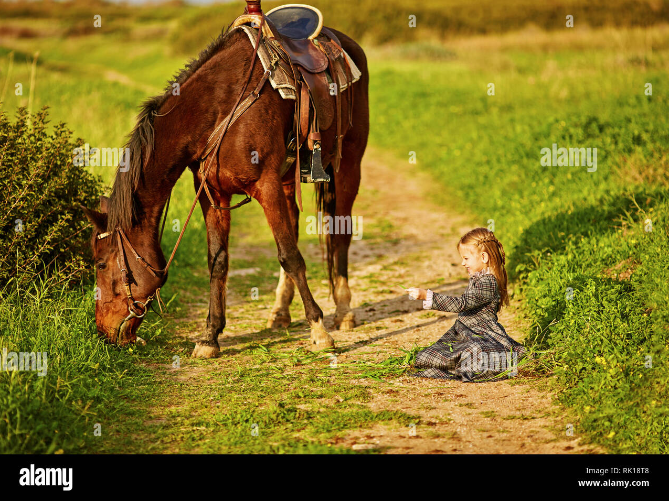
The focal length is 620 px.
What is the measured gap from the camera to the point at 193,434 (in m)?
3.69

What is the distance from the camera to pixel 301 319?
6.21 m

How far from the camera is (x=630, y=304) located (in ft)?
15.1

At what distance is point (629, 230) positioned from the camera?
613 cm

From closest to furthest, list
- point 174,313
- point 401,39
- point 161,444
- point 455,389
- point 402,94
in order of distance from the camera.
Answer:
1. point 161,444
2. point 455,389
3. point 174,313
4. point 402,94
5. point 401,39

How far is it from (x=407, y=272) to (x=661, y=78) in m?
7.85

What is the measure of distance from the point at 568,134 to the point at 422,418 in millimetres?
7095

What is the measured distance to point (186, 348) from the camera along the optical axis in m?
5.30

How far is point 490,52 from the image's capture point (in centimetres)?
2164

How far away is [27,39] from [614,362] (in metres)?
40.0

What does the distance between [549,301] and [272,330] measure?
97.9 inches

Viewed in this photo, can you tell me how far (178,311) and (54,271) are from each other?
1.23 meters

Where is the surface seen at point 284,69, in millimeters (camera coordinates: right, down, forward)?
(-401, -1439, 4969)

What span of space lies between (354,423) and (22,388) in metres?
1.99

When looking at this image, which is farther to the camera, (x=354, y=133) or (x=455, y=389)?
(x=354, y=133)

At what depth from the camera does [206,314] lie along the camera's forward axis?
6.30m

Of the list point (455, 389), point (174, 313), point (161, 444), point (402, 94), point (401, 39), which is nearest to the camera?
point (161, 444)

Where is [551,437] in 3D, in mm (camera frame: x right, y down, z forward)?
(1244, 1071, 3575)

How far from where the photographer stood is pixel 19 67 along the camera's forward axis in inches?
840

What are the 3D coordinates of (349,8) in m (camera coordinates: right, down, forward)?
(0.71, -11.65, 30.03)

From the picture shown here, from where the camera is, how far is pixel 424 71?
19126 mm

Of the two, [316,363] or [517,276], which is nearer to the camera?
[316,363]

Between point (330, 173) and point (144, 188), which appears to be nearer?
point (144, 188)
